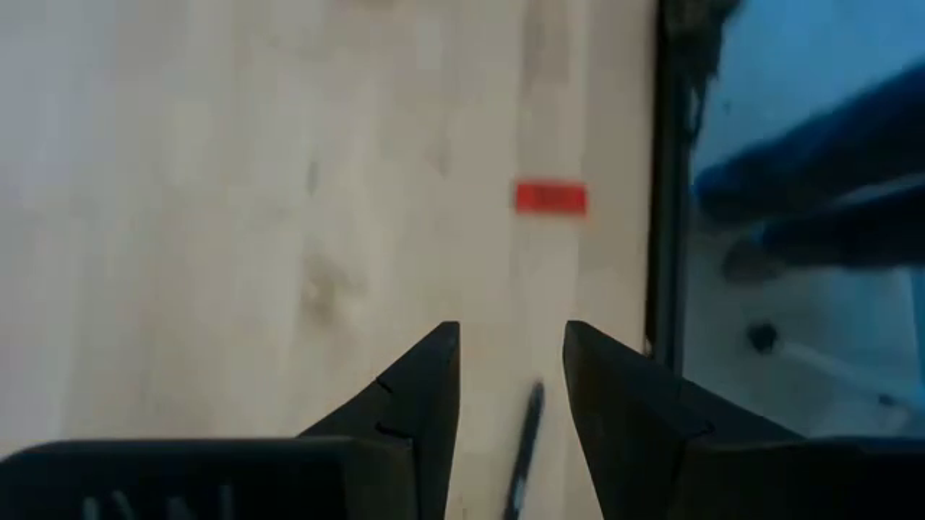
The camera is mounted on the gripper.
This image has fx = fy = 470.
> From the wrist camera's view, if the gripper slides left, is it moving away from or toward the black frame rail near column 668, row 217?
away from
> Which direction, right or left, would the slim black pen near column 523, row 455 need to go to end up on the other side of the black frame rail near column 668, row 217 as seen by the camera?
right
